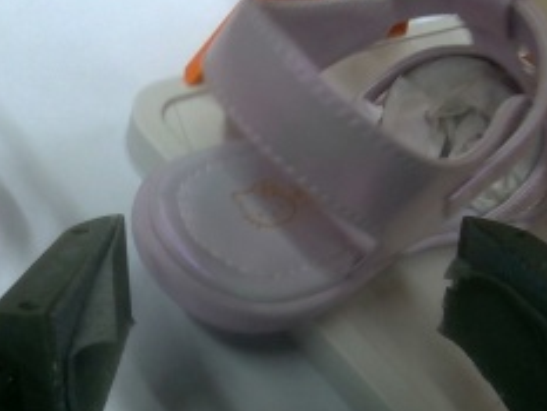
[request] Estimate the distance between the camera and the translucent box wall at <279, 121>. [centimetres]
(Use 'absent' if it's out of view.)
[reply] absent
